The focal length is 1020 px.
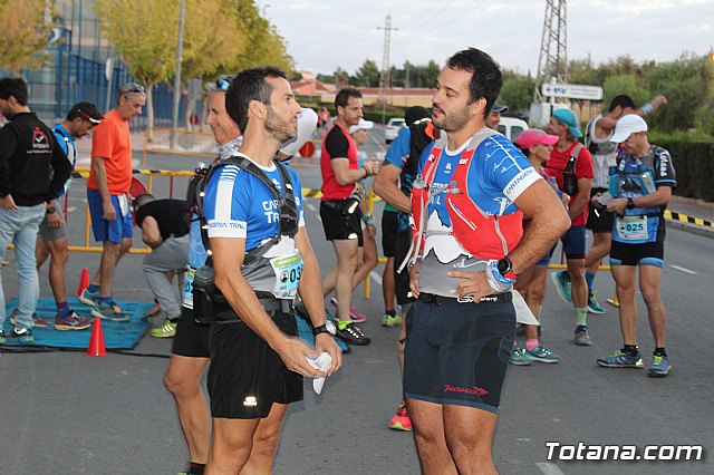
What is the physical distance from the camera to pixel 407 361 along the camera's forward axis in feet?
14.9

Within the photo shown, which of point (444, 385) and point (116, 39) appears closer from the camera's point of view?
point (444, 385)

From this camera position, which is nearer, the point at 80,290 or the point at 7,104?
the point at 7,104

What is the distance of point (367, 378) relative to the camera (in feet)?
25.9

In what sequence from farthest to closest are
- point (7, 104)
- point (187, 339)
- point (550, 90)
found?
point (550, 90) > point (7, 104) > point (187, 339)

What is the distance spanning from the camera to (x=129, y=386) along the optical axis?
7359 millimetres

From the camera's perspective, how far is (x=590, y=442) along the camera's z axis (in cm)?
647

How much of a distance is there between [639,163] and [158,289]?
165 inches

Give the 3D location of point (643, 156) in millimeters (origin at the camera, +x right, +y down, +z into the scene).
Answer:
(2330, -659, 8344)

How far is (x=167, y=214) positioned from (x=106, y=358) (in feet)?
4.29

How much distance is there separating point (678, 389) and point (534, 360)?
1244 mm

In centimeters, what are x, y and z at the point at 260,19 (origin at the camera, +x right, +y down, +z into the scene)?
(-703, -1590, 7469)

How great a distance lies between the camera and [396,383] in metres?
7.77

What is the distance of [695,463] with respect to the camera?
6.14 meters

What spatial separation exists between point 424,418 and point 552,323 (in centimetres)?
618

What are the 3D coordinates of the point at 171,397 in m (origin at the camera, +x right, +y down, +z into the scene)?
(-1.29, 1.11, 7.13)

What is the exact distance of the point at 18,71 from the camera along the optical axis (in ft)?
111

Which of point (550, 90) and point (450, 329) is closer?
point (450, 329)

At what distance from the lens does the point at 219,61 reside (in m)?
57.3

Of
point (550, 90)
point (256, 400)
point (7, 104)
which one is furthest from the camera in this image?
point (550, 90)

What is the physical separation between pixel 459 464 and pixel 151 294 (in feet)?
23.3

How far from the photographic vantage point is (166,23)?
48969 millimetres

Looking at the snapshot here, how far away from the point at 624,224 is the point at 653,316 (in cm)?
77
